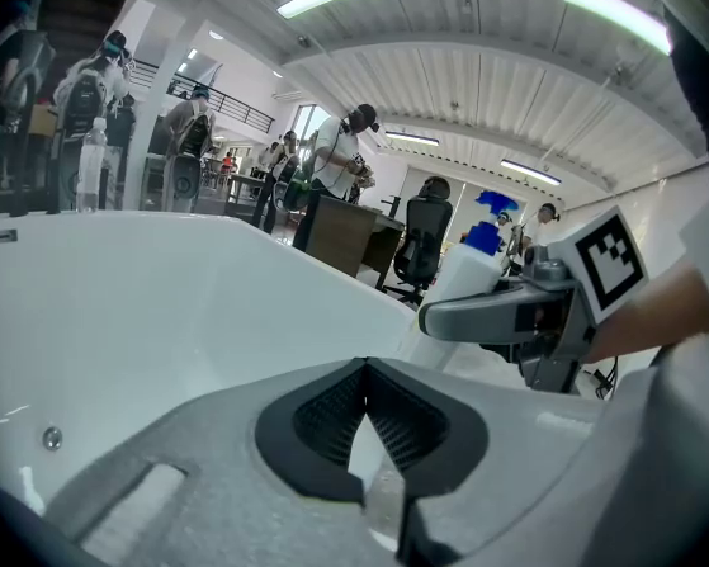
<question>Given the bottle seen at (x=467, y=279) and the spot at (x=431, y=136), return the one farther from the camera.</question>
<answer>The more distant is the spot at (x=431, y=136).</answer>
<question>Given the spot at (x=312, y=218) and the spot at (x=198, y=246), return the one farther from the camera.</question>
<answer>The more distant is the spot at (x=312, y=218).</answer>
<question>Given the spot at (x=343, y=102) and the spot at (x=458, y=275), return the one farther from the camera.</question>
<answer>The more distant is the spot at (x=343, y=102).</answer>
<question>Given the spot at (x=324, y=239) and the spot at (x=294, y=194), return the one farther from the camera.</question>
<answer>The more distant is the spot at (x=294, y=194).</answer>
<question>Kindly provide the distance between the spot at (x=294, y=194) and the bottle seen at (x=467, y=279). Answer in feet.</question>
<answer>roughly 5.7 feet</answer>
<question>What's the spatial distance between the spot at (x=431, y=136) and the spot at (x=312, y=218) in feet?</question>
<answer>About 12.1 feet, straight-line.</answer>
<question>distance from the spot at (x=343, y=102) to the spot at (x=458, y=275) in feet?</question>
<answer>approx 15.0 feet</answer>
